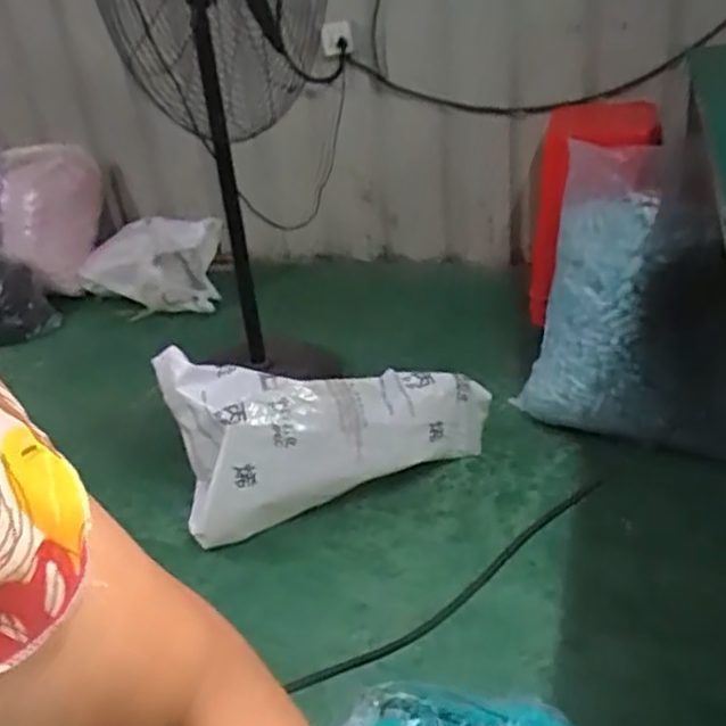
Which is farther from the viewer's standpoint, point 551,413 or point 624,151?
point 551,413

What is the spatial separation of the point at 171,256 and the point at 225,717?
2.697 metres

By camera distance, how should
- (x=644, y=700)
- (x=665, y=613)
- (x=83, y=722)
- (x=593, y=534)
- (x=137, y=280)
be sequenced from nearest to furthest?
1. (x=83, y=722)
2. (x=644, y=700)
3. (x=665, y=613)
4. (x=593, y=534)
5. (x=137, y=280)

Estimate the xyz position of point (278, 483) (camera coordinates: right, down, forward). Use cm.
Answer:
(-16.5, 23.3, 146.7)

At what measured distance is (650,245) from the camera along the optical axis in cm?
145.9

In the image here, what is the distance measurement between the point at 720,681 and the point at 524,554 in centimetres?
40.9

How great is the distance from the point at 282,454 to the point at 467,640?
19.33 inches

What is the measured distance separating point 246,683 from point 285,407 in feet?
3.938

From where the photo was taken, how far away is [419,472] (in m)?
1.644

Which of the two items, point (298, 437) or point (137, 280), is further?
point (137, 280)

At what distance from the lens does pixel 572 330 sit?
1.632 m

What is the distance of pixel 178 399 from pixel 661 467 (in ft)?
3.252

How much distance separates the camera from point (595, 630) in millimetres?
1247

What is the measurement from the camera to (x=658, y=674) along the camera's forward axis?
1120 mm

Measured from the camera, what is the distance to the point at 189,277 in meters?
2.859

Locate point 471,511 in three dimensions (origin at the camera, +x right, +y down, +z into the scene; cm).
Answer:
(22.0, 30.1, 153.2)

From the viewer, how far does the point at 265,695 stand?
32.1 centimetres

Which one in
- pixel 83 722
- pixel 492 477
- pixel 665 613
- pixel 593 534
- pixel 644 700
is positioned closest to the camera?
pixel 83 722

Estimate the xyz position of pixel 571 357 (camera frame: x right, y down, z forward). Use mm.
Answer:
(456, -11, 1648)

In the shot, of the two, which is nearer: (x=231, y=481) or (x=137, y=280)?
(x=231, y=481)

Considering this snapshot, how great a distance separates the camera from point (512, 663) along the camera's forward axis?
3.939 ft

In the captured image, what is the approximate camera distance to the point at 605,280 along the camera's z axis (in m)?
1.546

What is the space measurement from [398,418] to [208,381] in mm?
405
